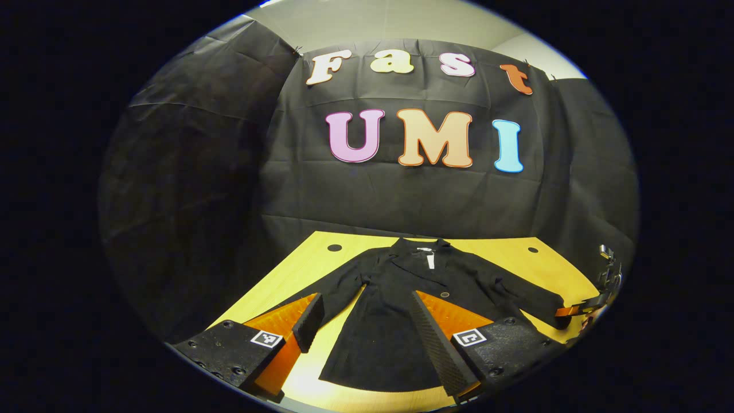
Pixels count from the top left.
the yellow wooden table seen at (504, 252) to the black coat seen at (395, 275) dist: 46.8cm
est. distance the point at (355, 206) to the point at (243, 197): 54.6cm
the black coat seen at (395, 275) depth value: 41.7cm
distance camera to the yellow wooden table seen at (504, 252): 52.8cm
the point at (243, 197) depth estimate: 70.6cm
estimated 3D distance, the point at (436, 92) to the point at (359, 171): 58.1cm
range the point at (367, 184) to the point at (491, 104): 77.0cm
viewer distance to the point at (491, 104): 56.4cm
